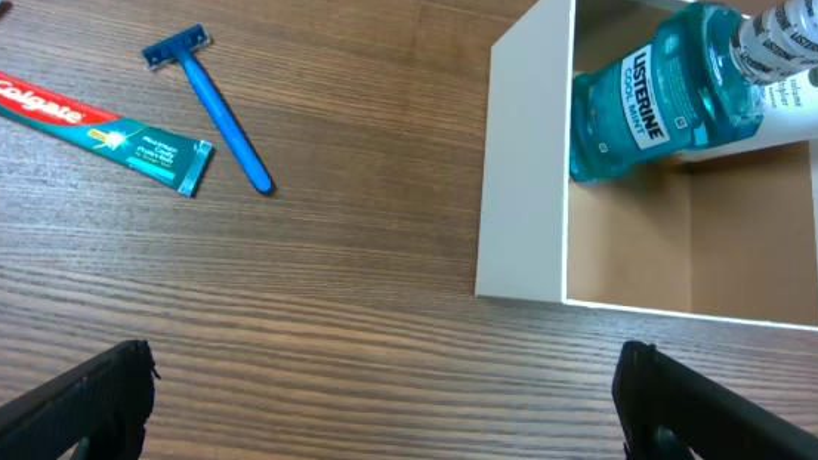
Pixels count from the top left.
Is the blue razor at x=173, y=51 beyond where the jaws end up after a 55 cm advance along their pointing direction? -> no
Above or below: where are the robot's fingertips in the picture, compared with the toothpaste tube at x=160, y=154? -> below
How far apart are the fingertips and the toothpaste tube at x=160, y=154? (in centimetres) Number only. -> 23.5
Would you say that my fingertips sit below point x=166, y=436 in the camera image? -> no
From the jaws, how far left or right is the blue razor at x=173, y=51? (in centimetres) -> left by 13.1
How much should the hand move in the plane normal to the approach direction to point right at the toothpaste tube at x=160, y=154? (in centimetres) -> left by 13.3; down by 3.0
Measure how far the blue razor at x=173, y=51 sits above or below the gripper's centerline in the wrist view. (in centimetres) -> up by 2.2
